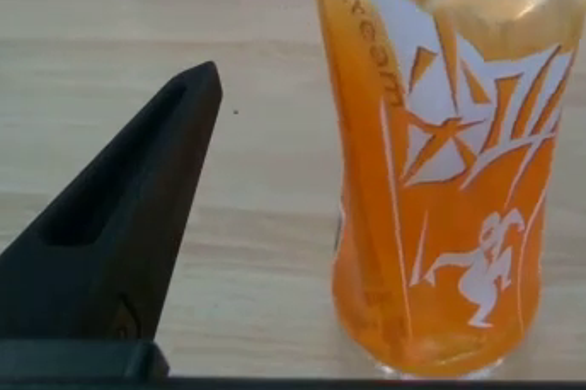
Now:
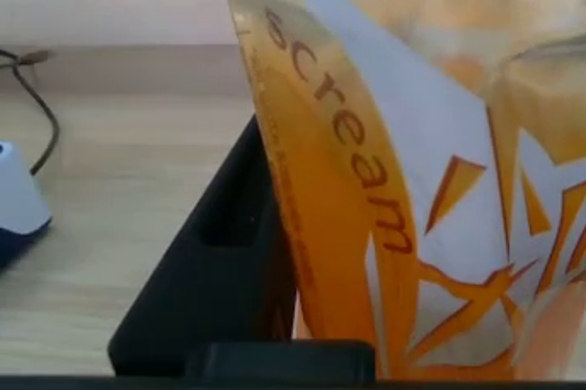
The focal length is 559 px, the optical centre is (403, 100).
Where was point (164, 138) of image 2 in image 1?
out of view
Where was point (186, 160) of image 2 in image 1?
out of view
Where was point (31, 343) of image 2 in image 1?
out of view
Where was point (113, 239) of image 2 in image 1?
out of view
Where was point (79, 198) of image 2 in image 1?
out of view
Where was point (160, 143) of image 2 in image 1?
out of view
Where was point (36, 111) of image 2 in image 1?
out of view
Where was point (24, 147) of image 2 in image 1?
out of view
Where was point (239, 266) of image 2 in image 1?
on the gripper
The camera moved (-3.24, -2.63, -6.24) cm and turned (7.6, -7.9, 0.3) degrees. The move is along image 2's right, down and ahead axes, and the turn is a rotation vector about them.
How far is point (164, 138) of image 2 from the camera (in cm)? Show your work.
Same point in image 1: out of view, so can't triangulate
Depth by eye ≈ 48.1 cm
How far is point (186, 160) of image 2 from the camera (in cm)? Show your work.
Same point in image 1: out of view, so can't triangulate
Depth by eye ≈ 44.6 cm
